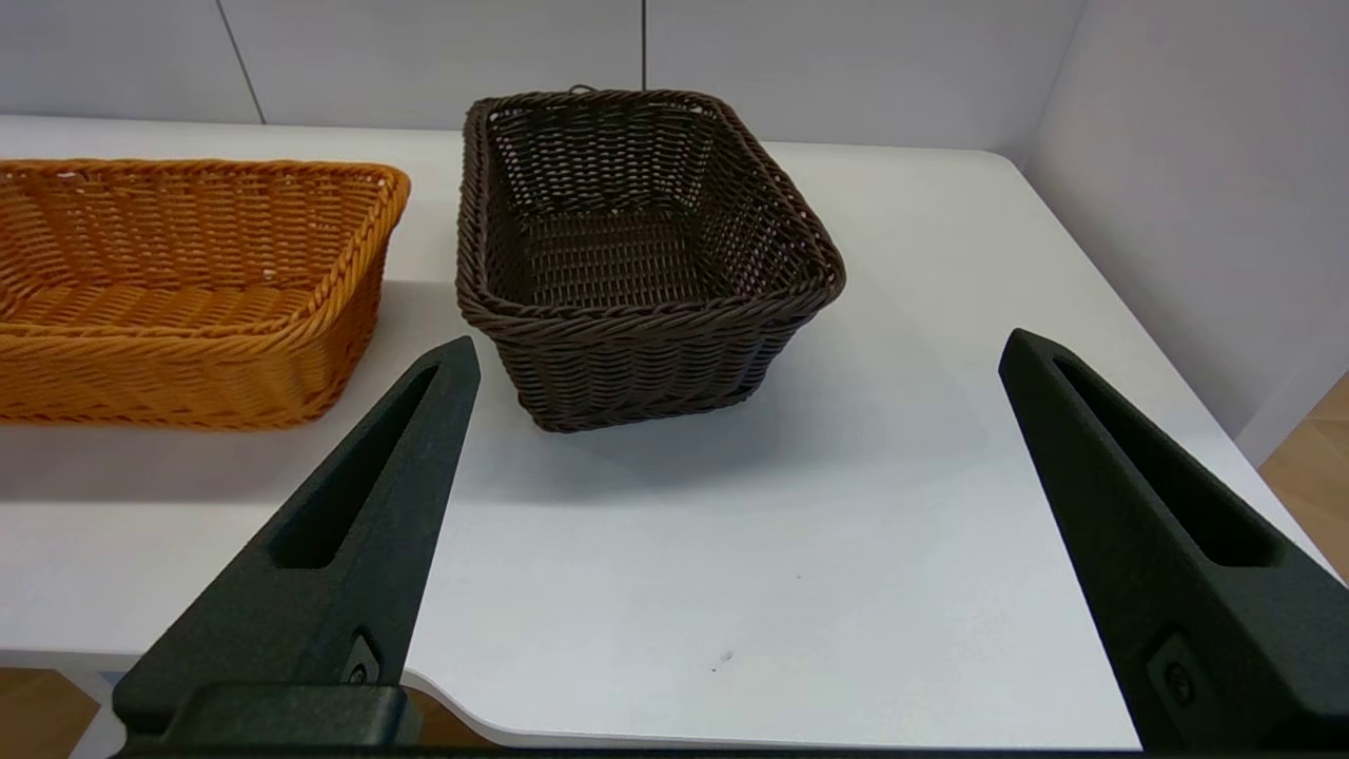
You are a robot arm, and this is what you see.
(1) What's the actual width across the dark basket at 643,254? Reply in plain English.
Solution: That'd be about 0.198 m.
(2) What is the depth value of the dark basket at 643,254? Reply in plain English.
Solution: Its depth is about 0.532 m.
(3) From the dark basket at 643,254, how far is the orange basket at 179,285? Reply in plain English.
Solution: Best guess: 0.330 m.
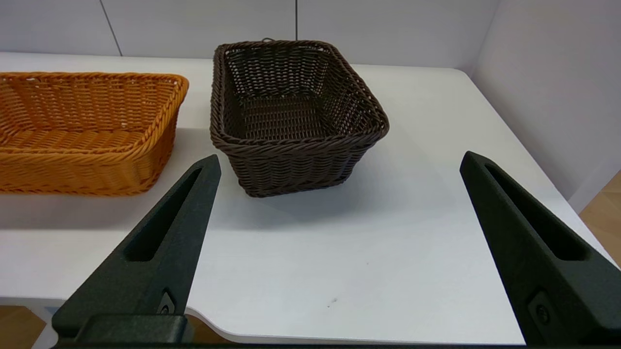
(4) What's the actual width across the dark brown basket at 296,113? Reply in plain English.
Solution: That'd be about 0.200 m.
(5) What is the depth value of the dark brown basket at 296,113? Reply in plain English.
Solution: Its depth is about 0.537 m.
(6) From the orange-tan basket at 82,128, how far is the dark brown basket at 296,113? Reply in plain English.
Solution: Best guess: 0.332 m.
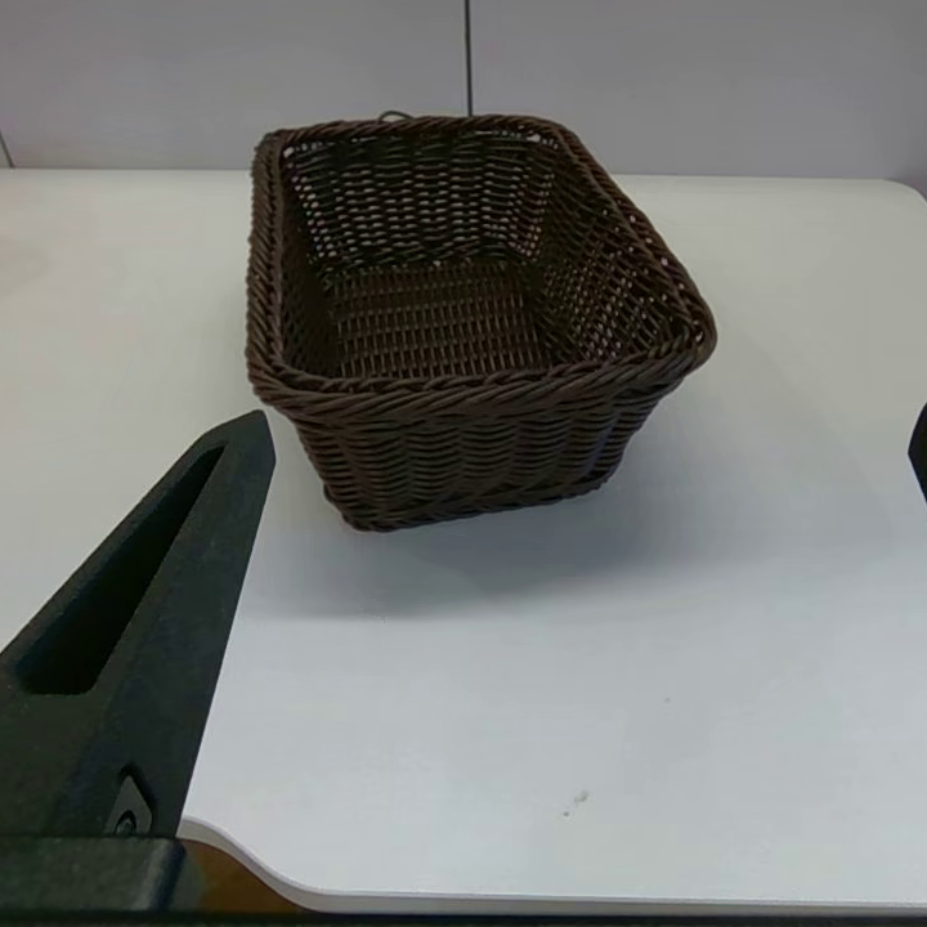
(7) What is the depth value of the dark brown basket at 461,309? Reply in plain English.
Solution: Its depth is about 0.537 m.
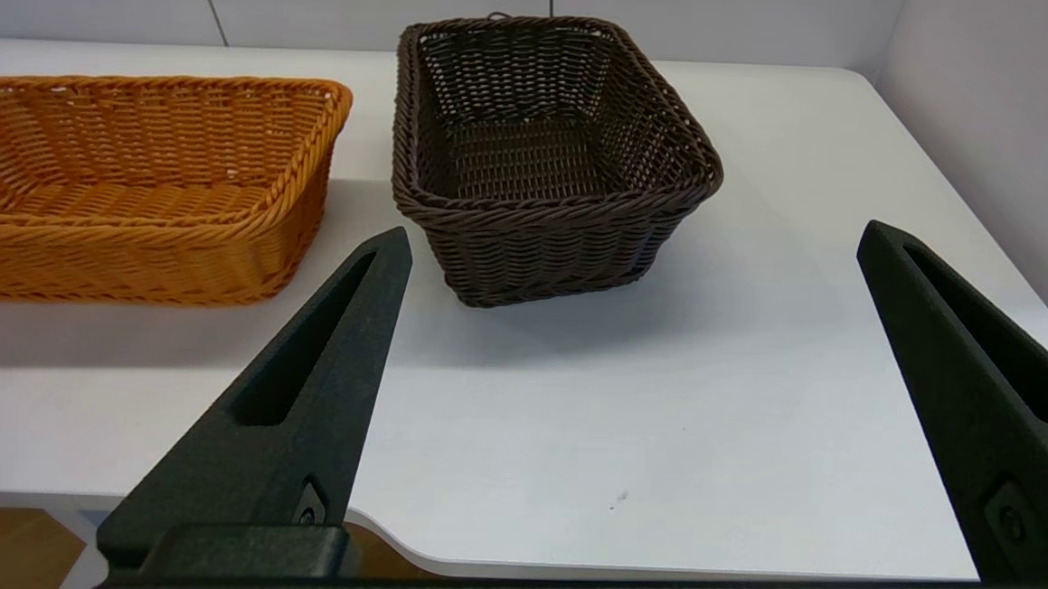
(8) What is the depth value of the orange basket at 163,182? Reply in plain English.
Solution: Its depth is about 0.477 m.
